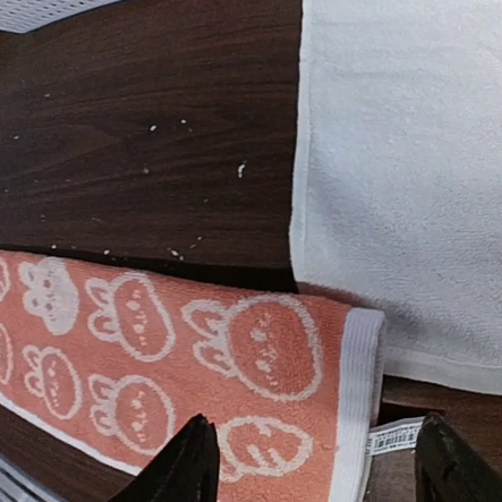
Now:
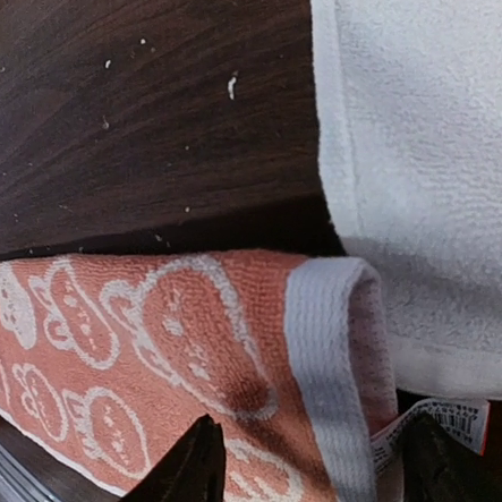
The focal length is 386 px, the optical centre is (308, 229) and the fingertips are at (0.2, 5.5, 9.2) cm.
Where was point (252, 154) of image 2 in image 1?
[247, 212]
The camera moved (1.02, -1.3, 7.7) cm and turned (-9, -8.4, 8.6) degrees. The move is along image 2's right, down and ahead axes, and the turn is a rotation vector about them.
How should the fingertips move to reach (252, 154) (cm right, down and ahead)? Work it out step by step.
Match in image 1: (247, 212)
Lens distortion: small
Corrected for the turn = (247, 212) rotated by (9, 8.4, -8.6) degrees = (297, 156)
Disparity in x = 297 - 252 = 45 px
Pixels from centre = 297 - 308 = -11 px
Depth = (focal length * move right - pixels from centre * move ahead) / disparity = (386 * 1.02 - (-11) * 7.7) / 45 = (393.72 - (-84.7)) / 45 = 478.42 / 45 = 10.6 cm
Right of the camera = (x - centre x) * depth / focal length = (252 - 308) * 10.6 / 386 = -1.5 cm
Down from the camera = (y - centre y) * depth / focal length = (154 - 229) * 10.6 / 386 = -2.1 cm
Offset = (right, down, depth) - fingertips = (-1.5, -2.1, 10.6) - (0.2, 5.5, 9.2) = (-1.7, -7.6, 1.4) cm
Is that point where the fingertips would close? no
